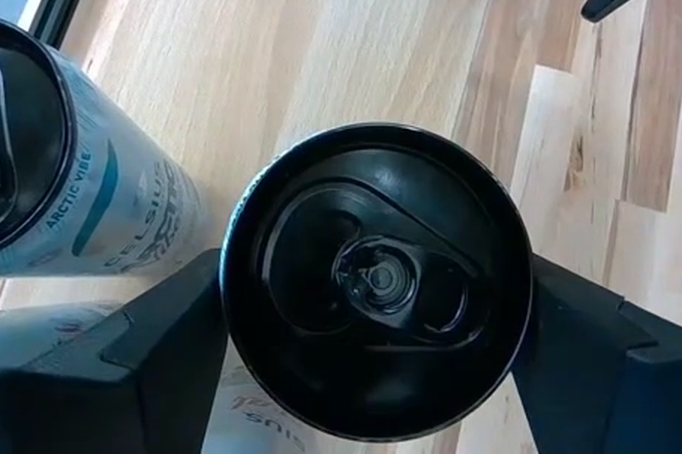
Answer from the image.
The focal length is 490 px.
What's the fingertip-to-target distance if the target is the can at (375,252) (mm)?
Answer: 21 millimeters.
